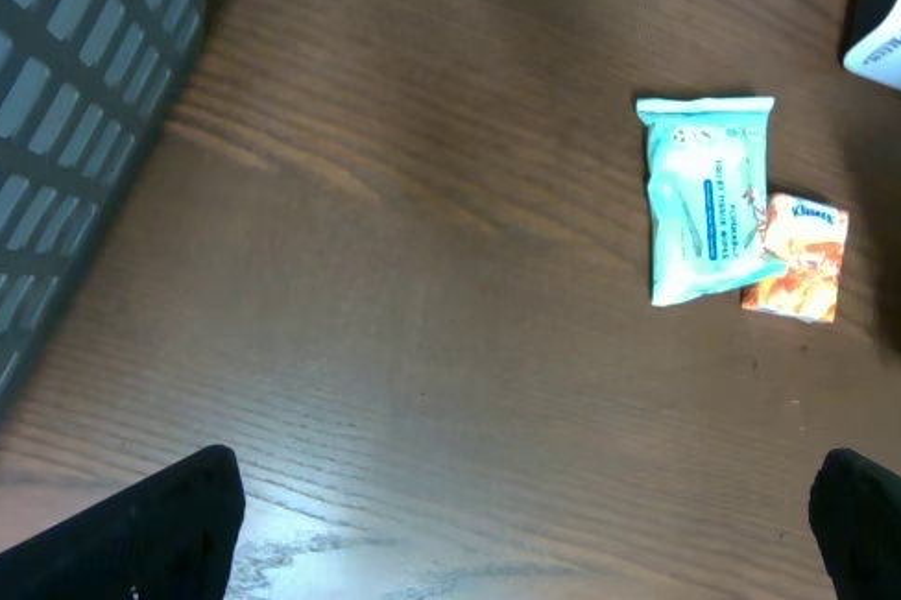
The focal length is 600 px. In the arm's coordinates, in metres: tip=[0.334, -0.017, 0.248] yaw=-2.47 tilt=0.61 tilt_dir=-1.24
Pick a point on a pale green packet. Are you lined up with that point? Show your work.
Pale green packet: pixel (706, 146)
Going straight down, the gripper lands at: (418, 377)
Error right in the picture ≈ 0.169 m
Error up in the picture ≈ 0.140 m
Picture right, in the arm's axes = (cos(yaw), sin(yaw)) = (cos(-2.47), sin(-2.47)) = (-0.783, -0.622)
Picture up, in the arm's axes = (-sin(yaw), cos(yaw)) = (0.622, -0.783)
Move = error right × picture right + error up × picture up = 0.169 × (-0.783, -0.622) + 0.140 × (0.622, -0.783) = (-0.045, -0.215) m
Target = tip + move = (0.334, -0.017) + (-0.045, -0.215) = (0.289, -0.232) m
Distance to move = √((-0.045)² + (-0.215)²) = 0.220 m
Lined up (within 0.02 m)? 0.220 ≥ 0.02, so no
